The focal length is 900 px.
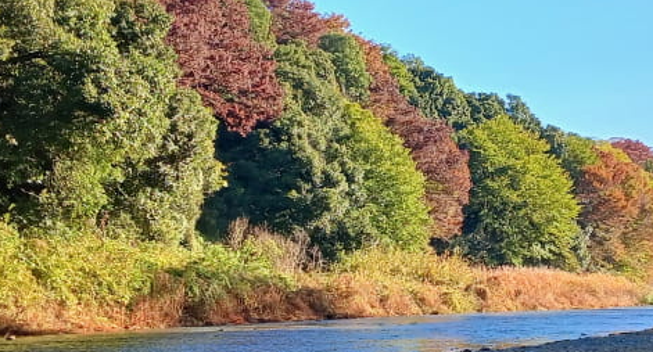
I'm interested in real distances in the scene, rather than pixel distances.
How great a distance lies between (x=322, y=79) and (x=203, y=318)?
91.6 ft

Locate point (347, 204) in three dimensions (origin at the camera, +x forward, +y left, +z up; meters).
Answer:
(46.83, -1.11, -1.49)

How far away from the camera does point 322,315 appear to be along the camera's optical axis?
3369 cm

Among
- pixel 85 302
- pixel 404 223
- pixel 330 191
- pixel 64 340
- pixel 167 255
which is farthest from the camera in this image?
pixel 404 223

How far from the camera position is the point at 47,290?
23.8m

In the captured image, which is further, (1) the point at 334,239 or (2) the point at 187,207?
(1) the point at 334,239

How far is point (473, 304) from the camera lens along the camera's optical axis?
4304cm

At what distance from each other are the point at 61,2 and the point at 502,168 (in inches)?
1849

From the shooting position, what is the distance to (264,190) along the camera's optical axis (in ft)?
150

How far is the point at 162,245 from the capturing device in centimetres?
3074

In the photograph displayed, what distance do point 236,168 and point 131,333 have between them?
22.6 m

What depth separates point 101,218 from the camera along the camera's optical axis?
1214 inches

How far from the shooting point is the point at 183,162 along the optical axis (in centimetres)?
3297

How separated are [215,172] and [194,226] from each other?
3010mm

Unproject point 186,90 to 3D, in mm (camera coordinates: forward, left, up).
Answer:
(34139, 5247, 3201)

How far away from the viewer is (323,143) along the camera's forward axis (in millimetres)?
47835

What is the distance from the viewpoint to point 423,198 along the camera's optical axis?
6124 centimetres

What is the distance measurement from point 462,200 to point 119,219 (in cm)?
3825

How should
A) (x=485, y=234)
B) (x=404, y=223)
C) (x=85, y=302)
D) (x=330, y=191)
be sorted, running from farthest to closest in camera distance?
(x=485, y=234) > (x=404, y=223) > (x=330, y=191) > (x=85, y=302)

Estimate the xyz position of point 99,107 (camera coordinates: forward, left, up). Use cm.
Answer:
(2503, 623, 188)

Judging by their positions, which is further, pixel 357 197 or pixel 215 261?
pixel 357 197

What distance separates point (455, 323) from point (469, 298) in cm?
1288
